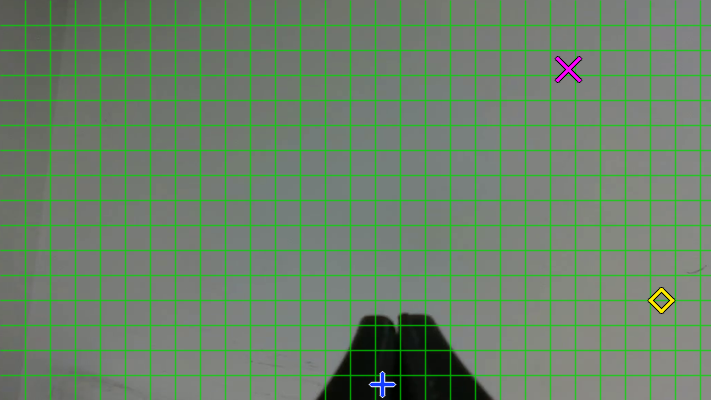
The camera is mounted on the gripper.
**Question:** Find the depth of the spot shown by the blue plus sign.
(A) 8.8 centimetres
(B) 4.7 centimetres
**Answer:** (A)

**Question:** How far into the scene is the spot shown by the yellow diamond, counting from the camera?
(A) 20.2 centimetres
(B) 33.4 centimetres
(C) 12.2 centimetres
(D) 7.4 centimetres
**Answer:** (B)

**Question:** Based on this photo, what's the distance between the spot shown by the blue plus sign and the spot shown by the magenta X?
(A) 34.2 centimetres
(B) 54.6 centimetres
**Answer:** (A)

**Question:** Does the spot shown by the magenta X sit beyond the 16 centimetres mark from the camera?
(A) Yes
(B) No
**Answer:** (A)

